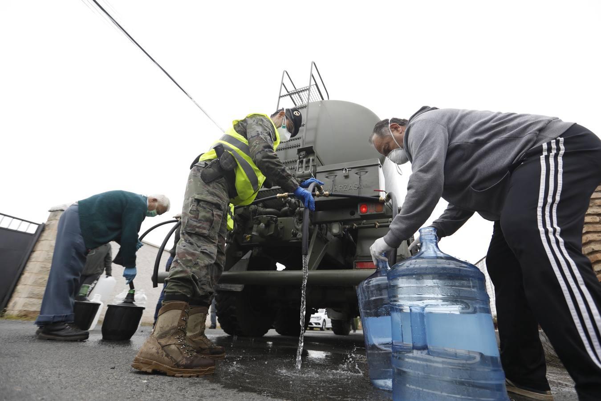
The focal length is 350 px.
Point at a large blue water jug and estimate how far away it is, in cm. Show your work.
Pixel: (377, 325)
Edge pixels: (379, 260), (382, 389)
Apparent size = √((382 − 379)² + (389 − 260)²) = 129 px
Physical size ≈ 50.8 cm
Distance = focal length × physical size ÷ apparent size = 350 × 50.8 ÷ 129 = 137.8 cm
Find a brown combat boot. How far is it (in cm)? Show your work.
Pixel: (172, 346)
Edge pixels: (160, 308), (183, 377)
Apparent size = √((183 − 160)² + (377 − 308)²) = 73 px
Physical size ≈ 26.2 cm
Distance = focal length × physical size ÷ apparent size = 350 × 26.2 ÷ 73 = 125.6 cm
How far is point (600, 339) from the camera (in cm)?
80.1
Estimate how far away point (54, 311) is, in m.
1.97
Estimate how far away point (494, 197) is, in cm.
117.1
